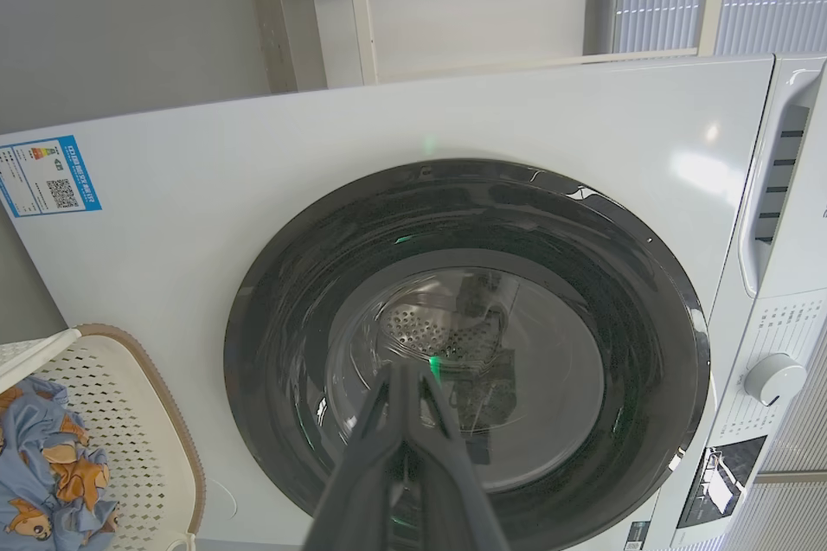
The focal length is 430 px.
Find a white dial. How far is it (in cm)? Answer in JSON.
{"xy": [772, 379], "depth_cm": 39.1}
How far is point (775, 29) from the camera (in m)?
0.78
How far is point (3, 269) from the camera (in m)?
0.40
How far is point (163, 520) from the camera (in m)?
0.47
